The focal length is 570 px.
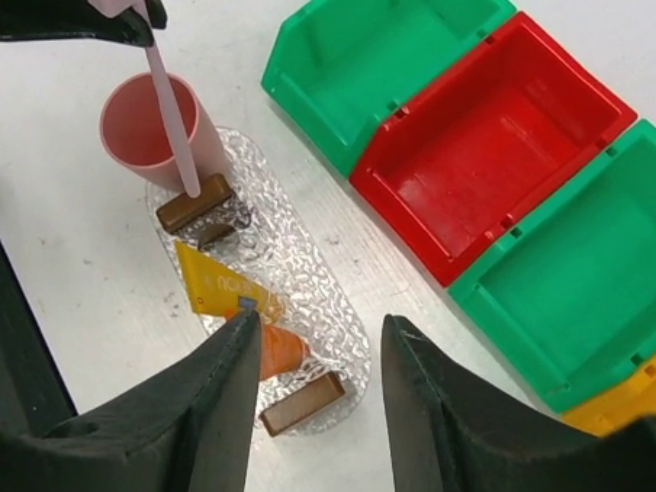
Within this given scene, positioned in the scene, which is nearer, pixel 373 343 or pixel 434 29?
pixel 373 343

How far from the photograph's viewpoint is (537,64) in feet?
1.460

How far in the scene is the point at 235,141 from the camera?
0.529m

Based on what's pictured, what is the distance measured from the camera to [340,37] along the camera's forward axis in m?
0.509

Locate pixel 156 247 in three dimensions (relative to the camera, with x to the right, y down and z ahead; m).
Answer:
(-0.155, 0.001, 0.517)

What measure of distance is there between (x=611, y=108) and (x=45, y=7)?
1.191 ft

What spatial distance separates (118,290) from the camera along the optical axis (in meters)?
0.512

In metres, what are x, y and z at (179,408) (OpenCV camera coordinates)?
(-0.022, 0.024, 0.084)

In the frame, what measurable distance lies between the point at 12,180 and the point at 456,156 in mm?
424

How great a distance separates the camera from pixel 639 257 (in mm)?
451

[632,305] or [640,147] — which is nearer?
[640,147]

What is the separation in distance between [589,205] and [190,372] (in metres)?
0.437

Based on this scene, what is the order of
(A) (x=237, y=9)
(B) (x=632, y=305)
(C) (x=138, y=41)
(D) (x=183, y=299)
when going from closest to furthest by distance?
(C) (x=138, y=41)
(B) (x=632, y=305)
(D) (x=183, y=299)
(A) (x=237, y=9)

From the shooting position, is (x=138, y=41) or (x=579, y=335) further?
(x=579, y=335)

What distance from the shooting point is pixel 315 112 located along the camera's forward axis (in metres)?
0.479

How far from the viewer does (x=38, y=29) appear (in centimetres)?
24.2

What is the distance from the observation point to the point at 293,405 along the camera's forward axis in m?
0.384

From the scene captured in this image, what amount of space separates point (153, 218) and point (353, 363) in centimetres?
22.5

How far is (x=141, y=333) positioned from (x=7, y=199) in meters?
0.197

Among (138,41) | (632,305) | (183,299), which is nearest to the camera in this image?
(138,41)

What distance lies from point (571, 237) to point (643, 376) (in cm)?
13.8

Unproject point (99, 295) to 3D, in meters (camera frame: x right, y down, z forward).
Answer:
(-0.206, 0.045, 0.513)

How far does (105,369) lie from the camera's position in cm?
49.6
